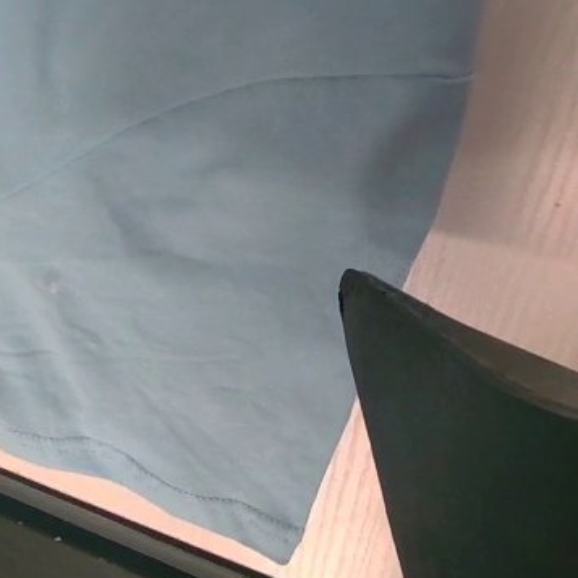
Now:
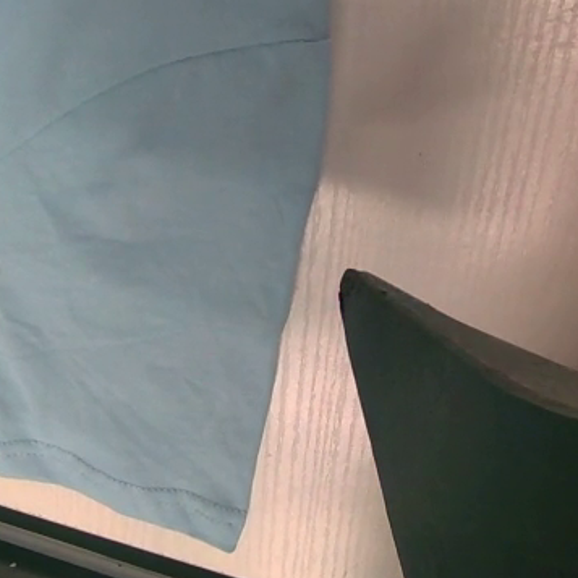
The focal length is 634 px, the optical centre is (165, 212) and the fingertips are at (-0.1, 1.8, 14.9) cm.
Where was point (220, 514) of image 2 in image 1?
[276, 529]
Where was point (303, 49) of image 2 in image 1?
[436, 86]
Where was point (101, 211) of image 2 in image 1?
[175, 227]
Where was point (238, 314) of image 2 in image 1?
[318, 347]
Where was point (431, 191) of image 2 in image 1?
[561, 245]
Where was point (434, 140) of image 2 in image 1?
[575, 191]
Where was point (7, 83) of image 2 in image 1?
[78, 84]
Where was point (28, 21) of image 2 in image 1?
[106, 19]
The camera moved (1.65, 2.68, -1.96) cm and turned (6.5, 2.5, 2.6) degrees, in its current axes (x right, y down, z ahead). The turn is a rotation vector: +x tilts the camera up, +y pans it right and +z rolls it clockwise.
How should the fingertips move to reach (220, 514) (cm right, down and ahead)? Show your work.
In image 1: (276, 529)
Lens distortion: small
Without the rotation = (276, 529) rotated by (-6.5, -2.5, -2.6) degrees = (271, 617)
Shift in y = 617 − 514 = 103 px
Pixels from centre = 617 − 212 = 405 px
Depth = (focal length × move down − pixels from centre × move ahead) / shift = (634 × 2.68 − 405 × (-1.96)) / 103 = (1699.12 − (-793.8)) / 103 = 2492.92 / 103 = 24.2 cm
Right of the camera = (x − centre x) × depth / focal length = (220 − 165) × 24.2 / 634 = 2.1 cm
Down from the camera = (y − centre y) × depth / focal length = (514 − 212) × 24.2 / 634 = 11.5 cm
Offset = (right, down, depth) − fingertips = (2.1, 11.5, 24.2) − (-0.1, 1.8, 14.9) = (2.2, 9.7, 9.3) cm
Between the fingers? no
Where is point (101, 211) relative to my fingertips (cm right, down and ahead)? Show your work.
In image 1: (175, 227)
Lens distortion: small
Without the rotation = (175, 227) rotated by (-6.5, -2.5, -2.6) degrees = (150, 300)
Shift in y = 300 − 211 = 89 px
Pixels from centre = 300 − 212 = 88 px
Depth = (focal length × move down − pixels from centre × move ahead) / shift = (634 × 2.68 − 88 × (-1.96)) / 89 = (1699.12 − (-172.48)) / 89 = 1871.6 / 89 = 21.0 cm
Right of the camera = (x − centre x) × depth / focal length = (101 − 165) × 21.0 / 634 = -2.1 cm
Down from the camera = (y − centre y) × depth / focal length = (211 − 212) × 21.0 / 634 = 0.0 cm
Offset = (right, down, depth) − fingertips = (-2.1, 0.0, 21.0) − (-0.1, 1.8, 14.9) = (-2.0, -1.8, 6.1) cm
Between the fingers? no
